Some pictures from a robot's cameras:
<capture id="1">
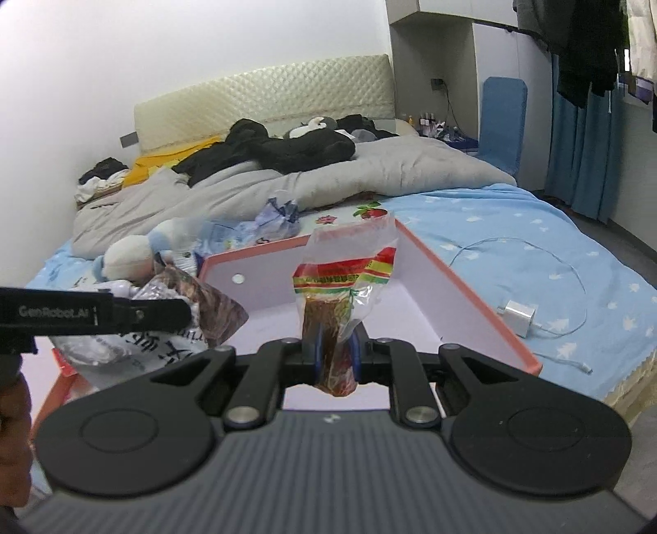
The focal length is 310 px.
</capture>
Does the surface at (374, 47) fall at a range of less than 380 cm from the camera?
Yes.
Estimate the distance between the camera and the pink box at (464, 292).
Roughly 30.2 cm.
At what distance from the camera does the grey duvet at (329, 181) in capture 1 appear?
Roughly 81.3 cm.
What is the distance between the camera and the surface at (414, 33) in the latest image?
Roughly 166.8 cm.
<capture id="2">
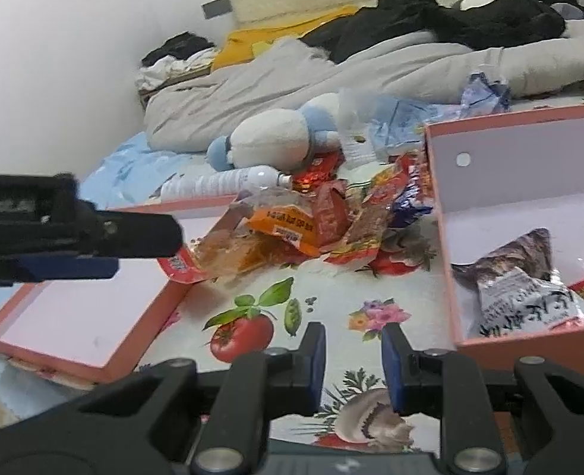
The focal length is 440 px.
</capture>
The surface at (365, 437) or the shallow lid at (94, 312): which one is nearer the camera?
The surface at (365, 437).
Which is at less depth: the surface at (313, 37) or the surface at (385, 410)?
The surface at (385, 410).
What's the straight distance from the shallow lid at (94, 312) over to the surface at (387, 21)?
Roughly 96.5 cm.
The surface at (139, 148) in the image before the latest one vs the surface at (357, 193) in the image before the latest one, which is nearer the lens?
The surface at (357, 193) in the image before the latest one.
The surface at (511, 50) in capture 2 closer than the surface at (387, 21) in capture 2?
Yes.
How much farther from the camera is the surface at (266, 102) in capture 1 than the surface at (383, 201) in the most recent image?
130.1 cm.
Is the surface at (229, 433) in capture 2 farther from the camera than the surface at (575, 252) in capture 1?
No.
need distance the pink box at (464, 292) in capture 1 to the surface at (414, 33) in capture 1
Roughly 214.3 cm.
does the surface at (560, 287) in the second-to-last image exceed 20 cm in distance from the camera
Yes.
